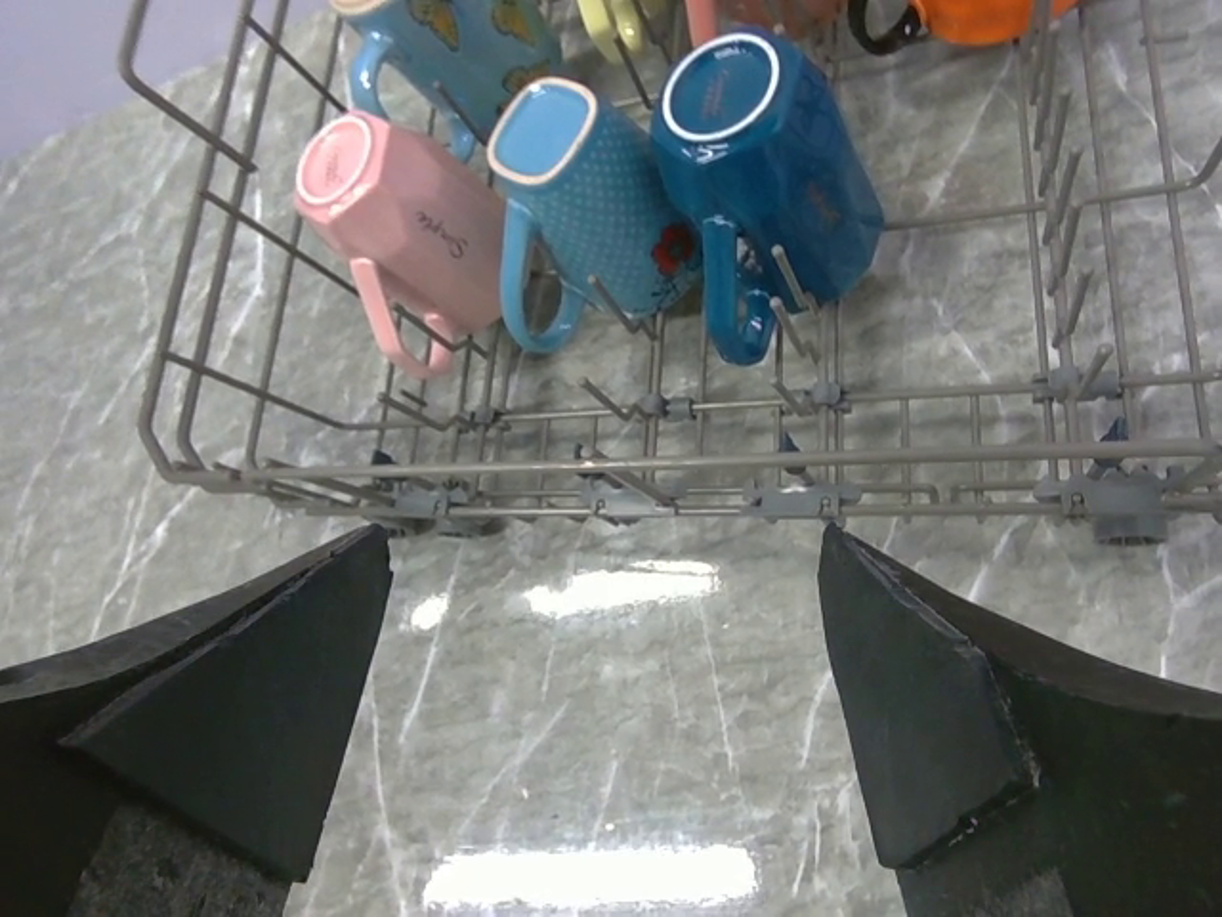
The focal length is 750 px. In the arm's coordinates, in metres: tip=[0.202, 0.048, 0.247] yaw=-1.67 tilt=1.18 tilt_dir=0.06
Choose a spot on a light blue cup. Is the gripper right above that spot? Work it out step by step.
Light blue cup: pixel (575, 167)
Going straight down, the gripper lands at: (801, 616)
Error right in the picture ~ -0.059 m
Error up in the picture ~ 0.177 m
Picture right, in the arm's axes = (cos(yaw), sin(yaw)) = (cos(-1.67), sin(-1.67)) = (-0.099, -0.995)
Picture up, in the arm's axes = (-sin(yaw), cos(yaw)) = (0.995, -0.099)
Move = error right * picture right + error up * picture up = -0.059 * (-0.099, -0.995) + 0.177 * (0.995, -0.099) = (0.182, 0.041) m
Goal = tip + move = (0.202, 0.048) + (0.182, 0.041) = (0.384, 0.089) m
Length of the move = sqrt(0.182**2 + 0.041**2) = 0.187 m
Lined up (within 0.02 m)? 0.187 >= 0.02, so no
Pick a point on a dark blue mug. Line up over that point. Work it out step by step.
Dark blue mug: pixel (757, 157)
Going straight down, the gripper lands at: (801, 616)
Error right in the picture ~ 0.017 m, ignoring height (the point only appears left of the landing spot because of the viewpoint)
Error up in the picture ~ 0.158 m
Picture right, in the arm's axes = (cos(yaw), sin(yaw)) = (cos(-1.67), sin(-1.67)) = (-0.099, -0.995)
Picture up, in the arm's axes = (-sin(yaw), cos(yaw)) = (0.995, -0.099)
Move = error right * picture right + error up * picture up = 0.017 * (-0.099, -0.995) + 0.158 * (0.995, -0.099) = (0.156, -0.033) m
Goal = tip + move = (0.202, 0.048) + (0.156, -0.033) = (0.358, 0.015) m
Length of the move = sqrt(0.156**2 + (-0.033)**2) = 0.159 m
Lined up before moving (within 0.02 m)? 0.159 >= 0.02, so no
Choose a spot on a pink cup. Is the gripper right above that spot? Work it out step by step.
Pink cup: pixel (413, 220)
Going straight down, the gripper lands at: (801, 616)
Error right in the picture ~ -0.151 m
Error up in the picture ~ 0.181 m
Picture right, in the arm's axes = (cos(yaw), sin(yaw)) = (cos(-1.67), sin(-1.67)) = (-0.099, -0.995)
Picture up, in the arm's axes = (-sin(yaw), cos(yaw)) = (0.995, -0.099)
Move = error right * picture right + error up * picture up = -0.151 * (-0.099, -0.995) + 0.181 * (0.995, -0.099) = (0.195, 0.132) m
Goal = tip + move = (0.202, 0.048) + (0.195, 0.132) = (0.397, 0.180) m
Length of the move = sqrt(0.195**2 + 0.132**2) = 0.235 m
Lined up (within 0.02 m)? 0.235 >= 0.02, so no
